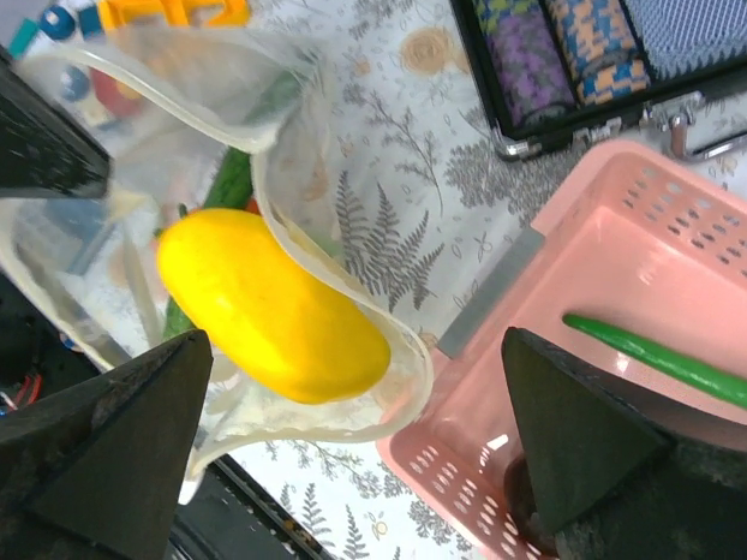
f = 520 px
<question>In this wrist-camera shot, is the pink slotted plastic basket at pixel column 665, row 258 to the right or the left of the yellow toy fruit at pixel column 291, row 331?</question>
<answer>right</answer>
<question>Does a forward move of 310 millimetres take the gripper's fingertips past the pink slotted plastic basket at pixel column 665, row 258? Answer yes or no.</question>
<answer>yes</answer>
